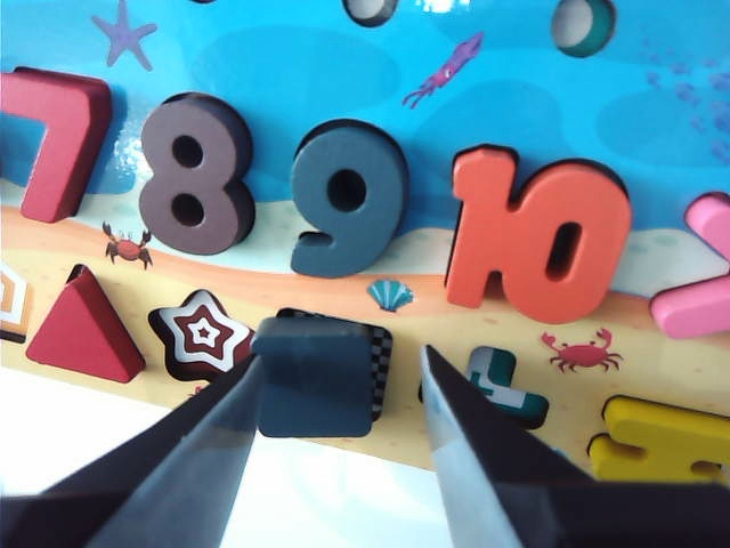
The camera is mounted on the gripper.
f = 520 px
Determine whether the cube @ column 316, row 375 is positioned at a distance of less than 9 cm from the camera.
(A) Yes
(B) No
(B) No
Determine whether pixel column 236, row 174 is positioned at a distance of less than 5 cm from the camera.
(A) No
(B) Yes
(A) No
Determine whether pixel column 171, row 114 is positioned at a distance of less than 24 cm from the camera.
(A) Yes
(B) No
(A) Yes
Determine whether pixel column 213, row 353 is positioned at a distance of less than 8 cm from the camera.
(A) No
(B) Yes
(A) No
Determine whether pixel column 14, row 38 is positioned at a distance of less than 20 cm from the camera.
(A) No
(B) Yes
(B) Yes
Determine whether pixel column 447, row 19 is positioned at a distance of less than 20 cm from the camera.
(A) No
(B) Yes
(B) Yes
